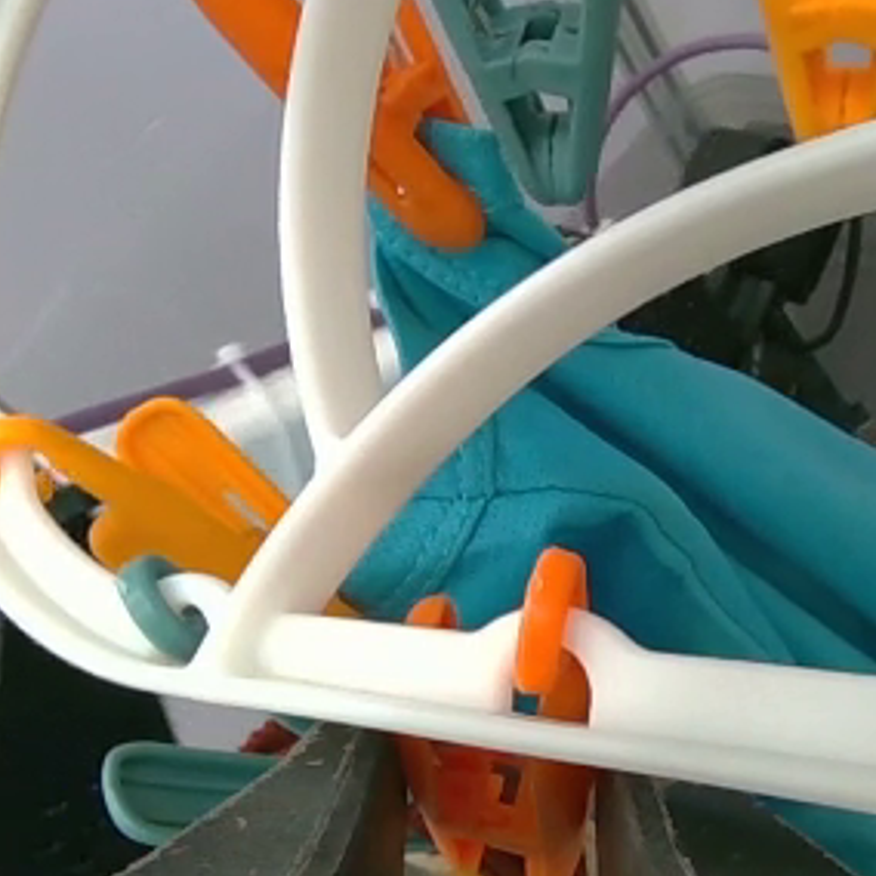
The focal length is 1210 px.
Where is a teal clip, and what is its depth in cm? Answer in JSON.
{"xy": [532, 57], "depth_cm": 17.2}
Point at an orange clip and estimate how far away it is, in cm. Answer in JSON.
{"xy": [245, 1], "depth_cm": 16.7}
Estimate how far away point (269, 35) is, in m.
0.169
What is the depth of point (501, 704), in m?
0.106
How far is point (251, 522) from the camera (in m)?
0.172
